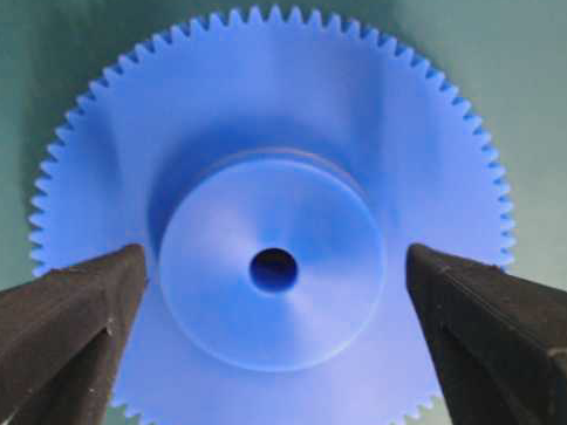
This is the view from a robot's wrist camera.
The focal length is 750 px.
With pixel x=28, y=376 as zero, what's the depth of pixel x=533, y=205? 0.100 m
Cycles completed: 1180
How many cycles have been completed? 1180 cycles
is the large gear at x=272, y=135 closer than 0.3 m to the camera yes
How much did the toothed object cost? Can't tell from the photo
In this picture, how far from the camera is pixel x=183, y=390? 0.204 m
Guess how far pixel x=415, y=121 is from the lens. 0.186 m
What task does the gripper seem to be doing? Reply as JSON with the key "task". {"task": "grasping or placing a gear"}
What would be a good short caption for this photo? Blue gear between gripper fingers
